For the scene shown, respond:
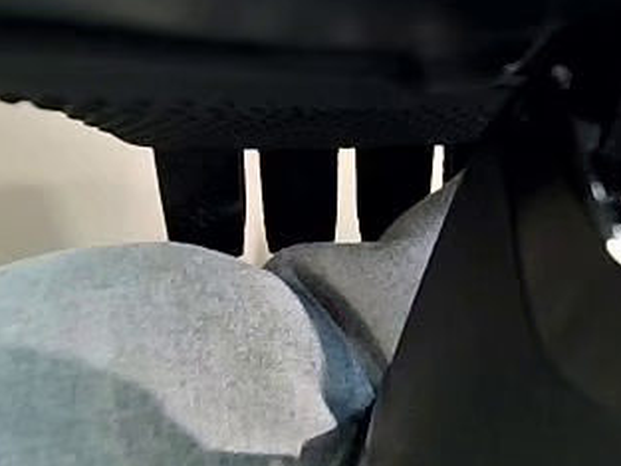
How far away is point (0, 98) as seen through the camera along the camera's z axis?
6.8cm

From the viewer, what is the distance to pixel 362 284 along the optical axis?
0.101 m

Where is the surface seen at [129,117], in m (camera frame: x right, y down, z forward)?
(-0.022, -0.014, 0.077)

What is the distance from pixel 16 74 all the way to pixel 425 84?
0.043 meters

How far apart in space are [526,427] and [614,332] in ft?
0.055

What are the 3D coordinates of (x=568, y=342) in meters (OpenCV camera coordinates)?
(0.027, 0.011, 0.061)

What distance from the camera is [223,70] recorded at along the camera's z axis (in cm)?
6.5

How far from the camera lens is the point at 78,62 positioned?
0.063m

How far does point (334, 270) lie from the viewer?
0.342 ft

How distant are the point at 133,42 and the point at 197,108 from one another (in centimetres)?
1.4

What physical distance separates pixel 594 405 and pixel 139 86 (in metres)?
0.059

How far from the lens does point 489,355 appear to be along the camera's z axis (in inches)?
2.77

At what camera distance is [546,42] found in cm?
6.2

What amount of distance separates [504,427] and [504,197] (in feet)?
0.088

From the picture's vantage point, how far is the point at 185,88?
0.068 meters

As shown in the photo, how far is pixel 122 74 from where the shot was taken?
0.212 ft

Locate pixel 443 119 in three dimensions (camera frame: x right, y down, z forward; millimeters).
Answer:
(18, -15, 78)
